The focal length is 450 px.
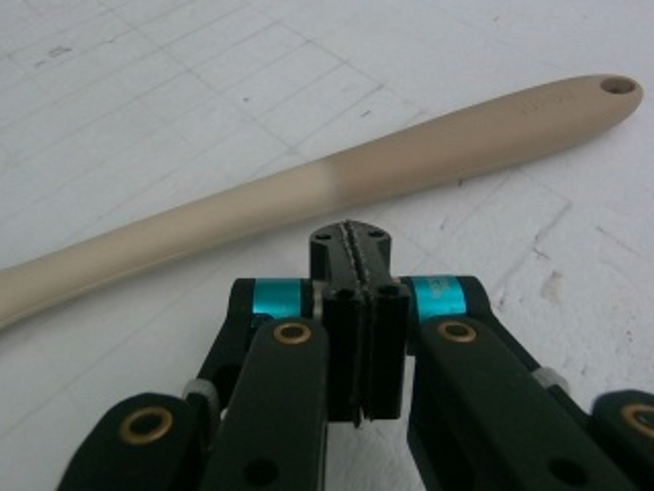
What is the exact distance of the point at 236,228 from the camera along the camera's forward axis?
0.403 feet

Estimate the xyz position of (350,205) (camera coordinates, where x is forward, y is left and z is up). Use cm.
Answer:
(13.0, -0.7, 1.2)

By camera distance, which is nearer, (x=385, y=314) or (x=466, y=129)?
(x=385, y=314)

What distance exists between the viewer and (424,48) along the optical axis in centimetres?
18.3

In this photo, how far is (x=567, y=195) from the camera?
144 millimetres

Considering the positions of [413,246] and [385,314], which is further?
[413,246]

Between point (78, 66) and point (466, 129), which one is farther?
point (78, 66)

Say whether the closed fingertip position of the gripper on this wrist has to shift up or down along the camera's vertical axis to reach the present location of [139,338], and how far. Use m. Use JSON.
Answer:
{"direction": "down", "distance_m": 0.018}

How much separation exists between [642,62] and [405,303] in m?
0.179

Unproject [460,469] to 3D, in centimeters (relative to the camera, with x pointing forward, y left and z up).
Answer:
(6.1, -1.8, -3.0)

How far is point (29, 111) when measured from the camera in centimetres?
15.3

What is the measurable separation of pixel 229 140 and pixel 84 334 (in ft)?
0.252

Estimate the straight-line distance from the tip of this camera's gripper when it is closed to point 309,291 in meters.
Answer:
0.033

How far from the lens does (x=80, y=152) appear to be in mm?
144

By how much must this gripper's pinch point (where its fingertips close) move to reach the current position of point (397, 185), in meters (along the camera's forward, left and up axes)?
(0.019, -0.019, 0.024)

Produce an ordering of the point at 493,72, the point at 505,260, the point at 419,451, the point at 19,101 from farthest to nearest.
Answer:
the point at 493,72 → the point at 19,101 → the point at 505,260 → the point at 419,451

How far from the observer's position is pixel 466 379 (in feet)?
0.191

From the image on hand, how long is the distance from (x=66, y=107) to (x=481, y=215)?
0.148 metres

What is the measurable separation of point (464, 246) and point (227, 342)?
8.3 centimetres

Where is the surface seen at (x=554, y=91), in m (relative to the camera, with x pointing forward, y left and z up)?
(0.150, -0.075, 0.051)

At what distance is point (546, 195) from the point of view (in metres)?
0.144

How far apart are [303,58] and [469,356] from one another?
5.84 inches

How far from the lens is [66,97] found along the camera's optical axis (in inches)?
6.23

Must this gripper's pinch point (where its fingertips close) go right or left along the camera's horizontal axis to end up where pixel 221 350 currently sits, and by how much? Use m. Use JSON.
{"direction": "left", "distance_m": 0.019}

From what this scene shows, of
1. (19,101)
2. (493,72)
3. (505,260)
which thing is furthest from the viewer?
(493,72)

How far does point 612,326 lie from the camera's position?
12.1 cm

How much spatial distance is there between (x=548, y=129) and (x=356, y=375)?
0.108m
